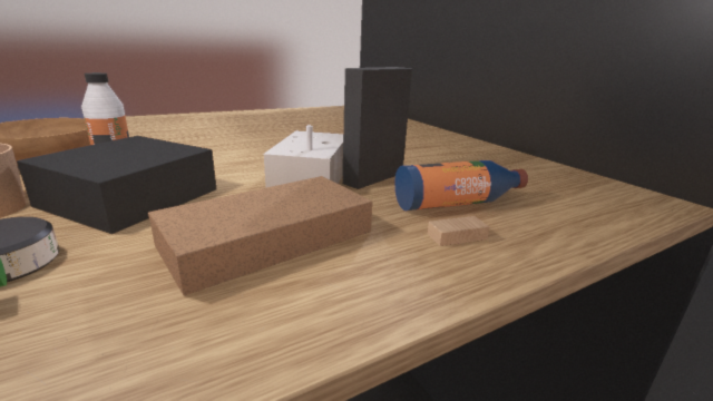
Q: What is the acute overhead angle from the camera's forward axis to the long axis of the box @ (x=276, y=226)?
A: 51 deg.
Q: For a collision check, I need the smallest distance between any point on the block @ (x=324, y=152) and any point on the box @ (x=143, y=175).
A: 7.7 cm.
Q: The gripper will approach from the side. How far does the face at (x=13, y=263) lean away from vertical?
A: 0 deg.
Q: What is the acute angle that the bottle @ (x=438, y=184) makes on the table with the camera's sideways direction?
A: 18 deg.
